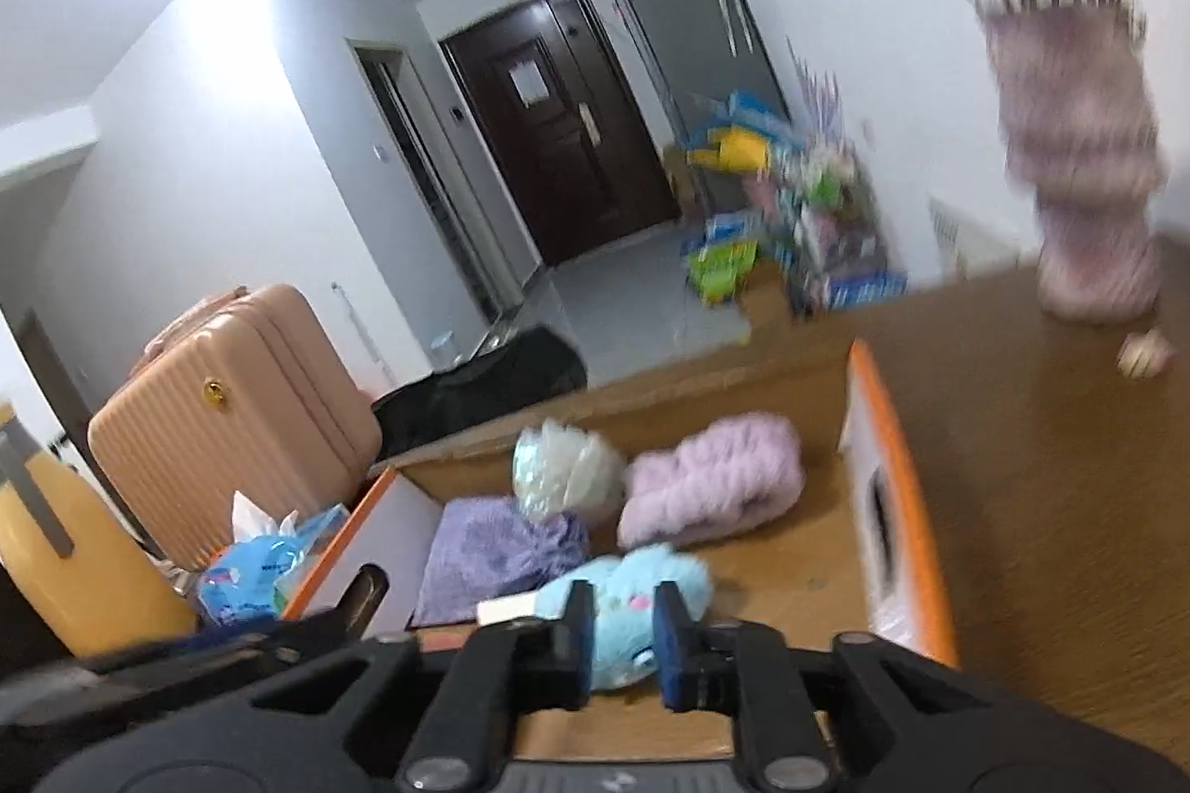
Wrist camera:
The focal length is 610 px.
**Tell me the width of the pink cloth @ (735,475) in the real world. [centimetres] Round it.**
6 centimetres.

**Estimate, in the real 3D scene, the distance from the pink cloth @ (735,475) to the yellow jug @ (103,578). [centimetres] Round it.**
55 centimetres.

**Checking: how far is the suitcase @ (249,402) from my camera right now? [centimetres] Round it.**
45 centimetres.

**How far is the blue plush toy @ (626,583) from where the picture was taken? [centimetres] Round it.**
28 centimetres.

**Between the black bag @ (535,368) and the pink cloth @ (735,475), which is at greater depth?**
The black bag.

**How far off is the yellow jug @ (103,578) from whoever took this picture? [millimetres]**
396 millimetres.

